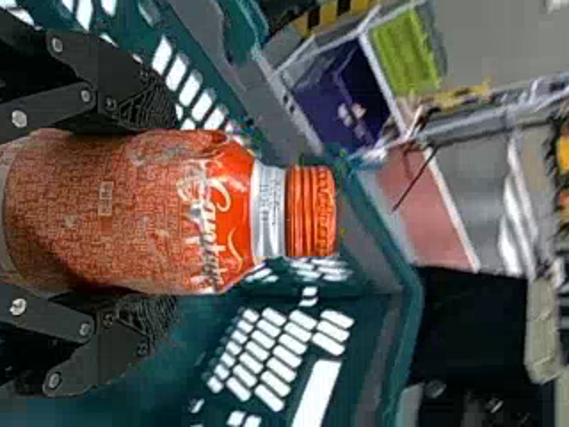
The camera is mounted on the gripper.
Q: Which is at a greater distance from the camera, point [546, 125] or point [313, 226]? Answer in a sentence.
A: Of point [546, 125] and point [313, 226], the more remote from the camera is point [546, 125].
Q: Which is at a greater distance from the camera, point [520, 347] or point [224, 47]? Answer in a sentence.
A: Of point [520, 347] and point [224, 47], the more remote from the camera is point [520, 347].
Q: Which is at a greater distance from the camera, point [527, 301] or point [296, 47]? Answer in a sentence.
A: Of point [527, 301] and point [296, 47], the more remote from the camera is point [527, 301].
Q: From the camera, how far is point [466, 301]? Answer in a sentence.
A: The z-distance from the camera to point [466, 301] is 290 centimetres.
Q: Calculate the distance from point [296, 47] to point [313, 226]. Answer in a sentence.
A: Measured point to point, point [296, 47] and point [313, 226] are 203 centimetres apart.
